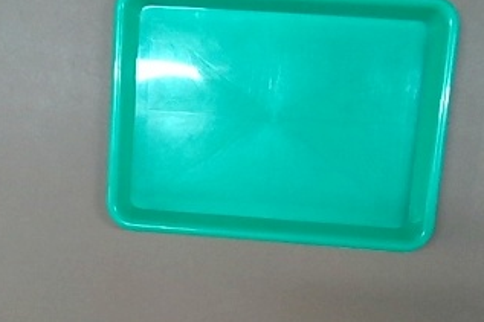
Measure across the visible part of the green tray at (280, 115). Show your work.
Actual size ≈ 33.6 cm
Opposite edges: (114, 106), (445, 124)
Size in pixels = √((445 − 114)² + (124 − 106)²) = 331 px
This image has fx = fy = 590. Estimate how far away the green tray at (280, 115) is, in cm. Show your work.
Distance = focal length × actual size ÷ size in pixels = 590 × 33.6 ÷ 331 = 59.9 cm
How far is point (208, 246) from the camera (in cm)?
64.6
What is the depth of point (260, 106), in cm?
61.8
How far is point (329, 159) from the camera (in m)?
0.622
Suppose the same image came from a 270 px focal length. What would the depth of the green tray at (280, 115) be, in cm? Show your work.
Distance = focal length × actual size ÷ size in pixels = 270 × 33.6 ÷ 331 = 27.4 cm
